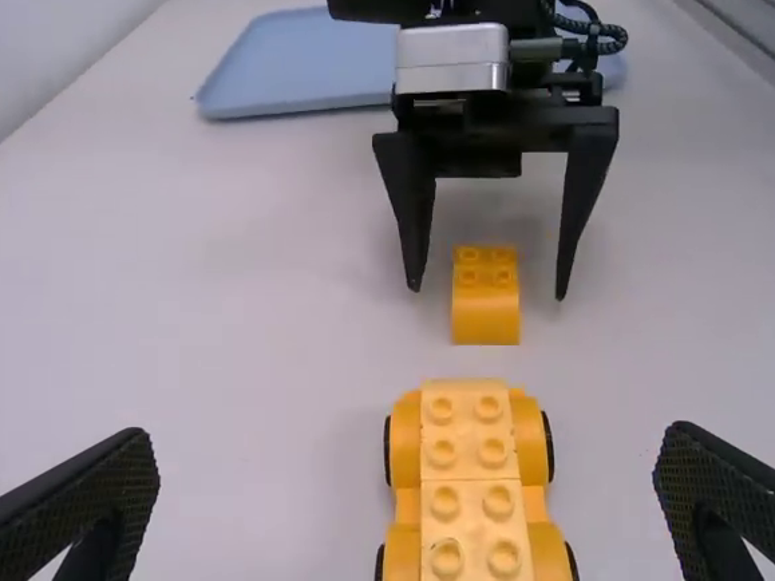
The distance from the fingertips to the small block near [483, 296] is 0.156 meters.
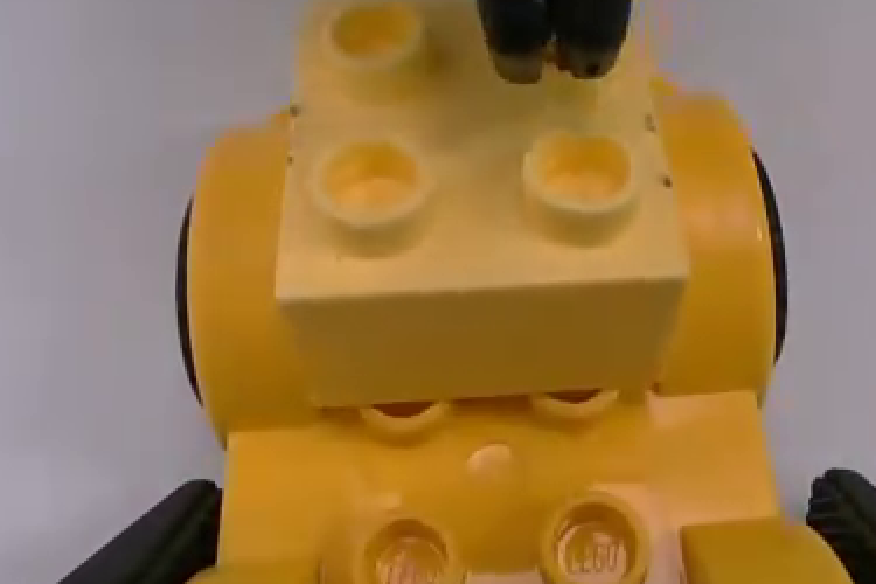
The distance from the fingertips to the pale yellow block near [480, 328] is 0.033 meters.
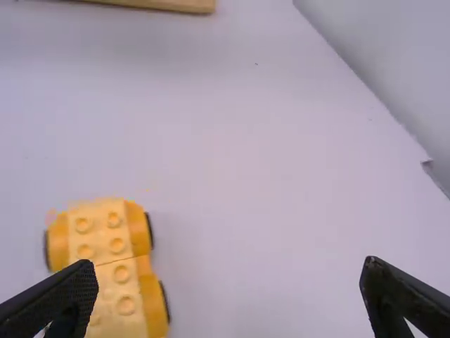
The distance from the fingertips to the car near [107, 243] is 0.088 meters.
